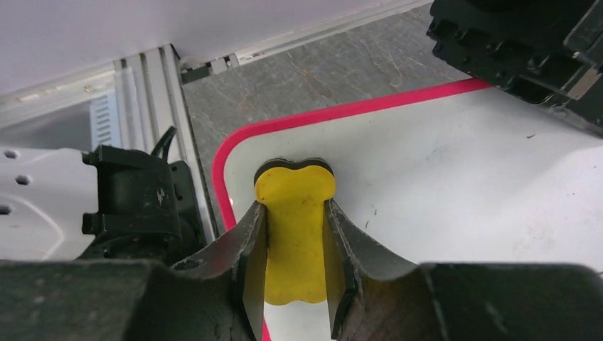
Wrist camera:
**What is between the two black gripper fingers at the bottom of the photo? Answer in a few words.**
a yellow bone-shaped object

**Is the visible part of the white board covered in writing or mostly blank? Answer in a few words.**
mostly blank

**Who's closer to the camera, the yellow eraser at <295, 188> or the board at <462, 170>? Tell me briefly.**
It's the yellow eraser.

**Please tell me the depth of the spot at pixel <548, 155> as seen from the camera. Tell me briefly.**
Depth: 161 millimetres.

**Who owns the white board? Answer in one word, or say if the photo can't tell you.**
Unknown

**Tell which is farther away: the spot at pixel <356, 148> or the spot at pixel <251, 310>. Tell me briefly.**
The spot at pixel <356, 148> is the farther one.

